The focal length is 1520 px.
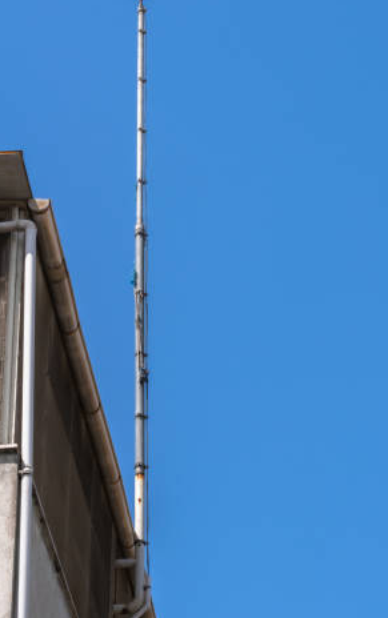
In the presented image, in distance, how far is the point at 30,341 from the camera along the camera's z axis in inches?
563

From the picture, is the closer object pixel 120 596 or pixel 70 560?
pixel 70 560

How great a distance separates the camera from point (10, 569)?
41.7 ft

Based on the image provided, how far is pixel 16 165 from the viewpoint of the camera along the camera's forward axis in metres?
14.7

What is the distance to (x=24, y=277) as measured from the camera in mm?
14653

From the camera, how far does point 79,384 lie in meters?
16.7

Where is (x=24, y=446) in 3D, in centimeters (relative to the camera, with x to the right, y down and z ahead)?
(-151, 123, 1358)

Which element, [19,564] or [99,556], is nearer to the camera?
[19,564]

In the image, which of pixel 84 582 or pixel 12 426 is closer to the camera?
pixel 12 426

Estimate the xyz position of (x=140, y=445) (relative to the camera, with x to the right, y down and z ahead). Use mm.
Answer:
(-785, 2011, 22345)

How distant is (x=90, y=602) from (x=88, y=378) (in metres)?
2.48

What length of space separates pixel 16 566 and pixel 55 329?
366 cm

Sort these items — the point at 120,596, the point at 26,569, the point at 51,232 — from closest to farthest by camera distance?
the point at 26,569, the point at 51,232, the point at 120,596

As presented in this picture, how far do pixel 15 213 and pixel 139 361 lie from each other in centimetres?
807

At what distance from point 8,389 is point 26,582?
210 centimetres

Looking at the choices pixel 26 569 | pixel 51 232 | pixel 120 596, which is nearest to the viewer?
pixel 26 569

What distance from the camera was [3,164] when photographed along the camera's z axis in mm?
14713

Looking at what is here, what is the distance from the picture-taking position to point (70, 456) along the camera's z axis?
16.1m

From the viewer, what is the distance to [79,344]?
53.4ft

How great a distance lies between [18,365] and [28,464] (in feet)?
3.91

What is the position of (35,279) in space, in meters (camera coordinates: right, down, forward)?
(-1.55, -0.29, 14.80)

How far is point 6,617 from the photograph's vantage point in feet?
40.8

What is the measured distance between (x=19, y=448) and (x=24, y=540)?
940mm
